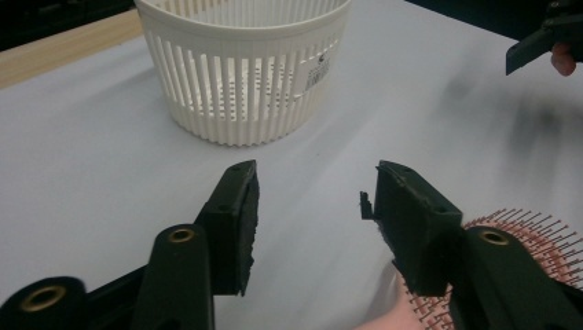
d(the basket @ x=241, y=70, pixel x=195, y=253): 5.5 in
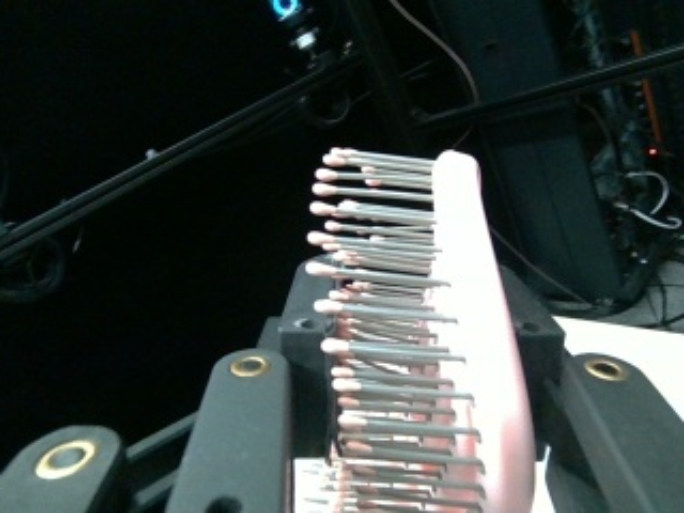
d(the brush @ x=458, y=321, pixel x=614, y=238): 55.1 in
